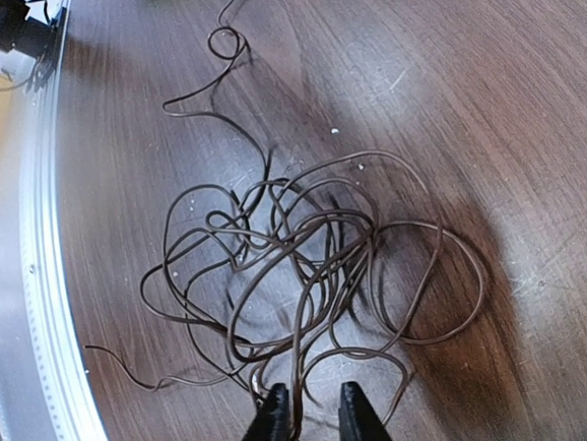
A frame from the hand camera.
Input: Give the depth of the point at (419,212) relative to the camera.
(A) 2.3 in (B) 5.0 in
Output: (B) 5.0 in
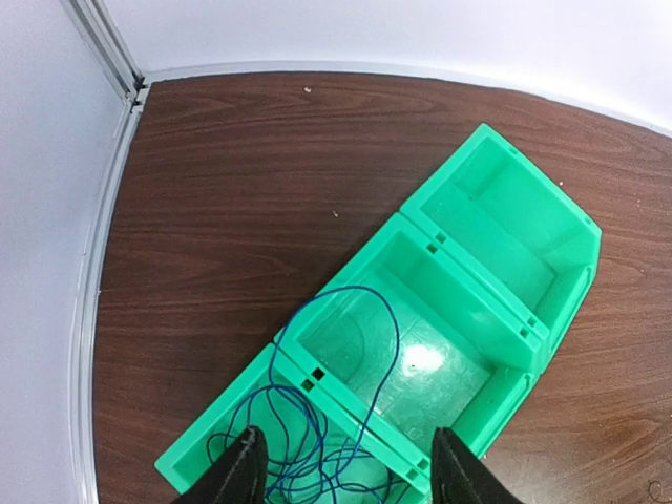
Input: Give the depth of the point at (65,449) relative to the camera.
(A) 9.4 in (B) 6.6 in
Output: (A) 9.4 in
